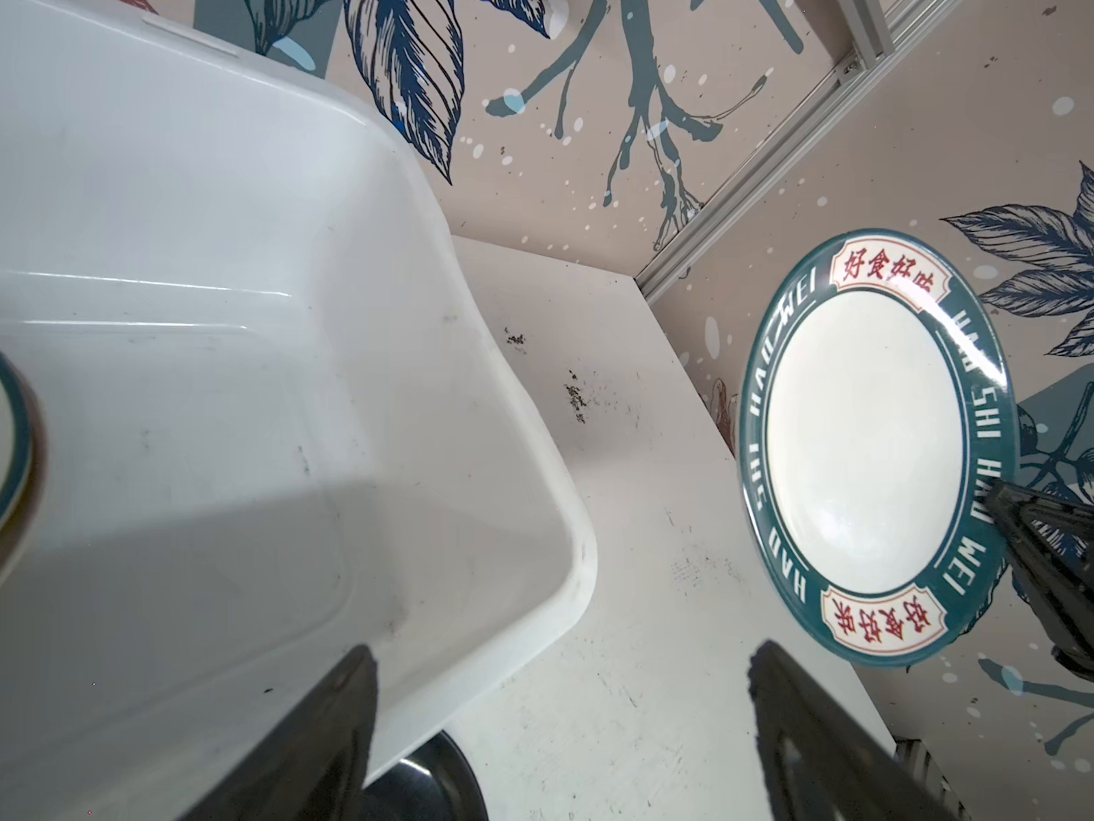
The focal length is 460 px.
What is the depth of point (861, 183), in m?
0.610
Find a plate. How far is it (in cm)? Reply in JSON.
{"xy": [876, 432], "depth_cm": 23.4}
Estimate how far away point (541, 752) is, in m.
0.303
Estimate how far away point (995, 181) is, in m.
0.517
